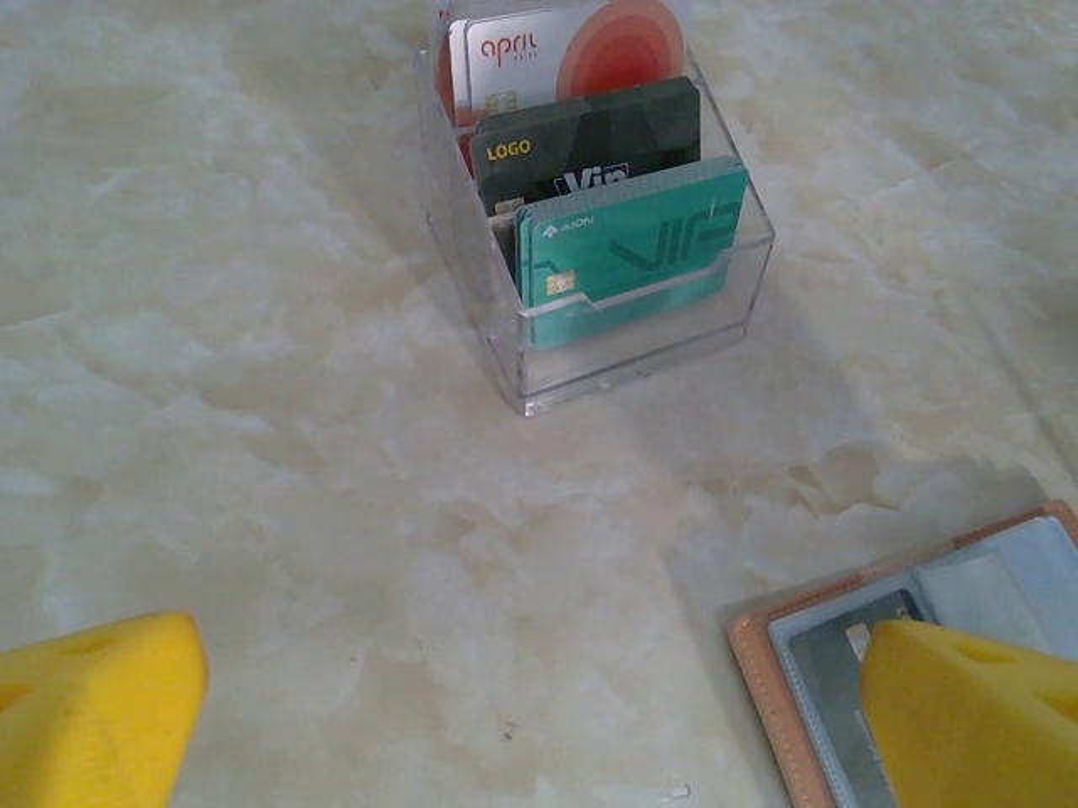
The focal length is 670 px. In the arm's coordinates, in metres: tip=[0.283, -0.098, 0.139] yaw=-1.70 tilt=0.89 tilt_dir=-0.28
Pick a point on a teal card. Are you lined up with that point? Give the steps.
Teal card: at (597, 244)
Where the gripper would land if it went straight down: (456, 681)
Error right in the picture ≈ 0.038 m
Error up in the picture ≈ 0.138 m
Picture right, in the arm's axes = (cos(yaw), sin(yaw)) = (cos(-1.70), sin(-1.70)) = (-0.129, -0.992)
Picture up, in the arm's axes = (-sin(yaw), cos(yaw)) = (0.992, -0.129)
Move = error right * picture right + error up * picture up = 0.038 * (-0.129, -0.992) + 0.138 * (0.992, -0.129) = (0.132, -0.055) m
Goal = tip + move = (0.283, -0.098) + (0.132, -0.055) = (0.415, -0.153) m
Length of the move = sqrt(0.132^2 + (-0.055)^2) = 0.143 m
Lined up (within 0.02 m)? 0.143 >= 0.02, so no
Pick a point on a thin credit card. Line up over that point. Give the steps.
Thin credit card: at (578, 143)
Where the gripper would land if it went straight down: (456, 681)
Error right in the picture ≈ 0.028 m
Error up in the picture ≈ 0.170 m
Picture right, in the arm's axes = (cos(yaw), sin(yaw)) = (cos(-1.70), sin(-1.70)) = (-0.129, -0.992)
Picture up, in the arm's axes = (-sin(yaw), cos(yaw)) = (0.992, -0.129)
Move = error right * picture right + error up * picture up = 0.028 * (-0.129, -0.992) + 0.170 * (0.992, -0.129) = (0.165, -0.050) m
Goal = tip + move = (0.283, -0.098) + (0.165, -0.050) = (0.448, -0.148) m
Length of the move = sqrt(0.165^2 + (-0.050)^2) = 0.172 m
Lined up to begin with (within 0.02 m)? 0.172 >= 0.02, so no
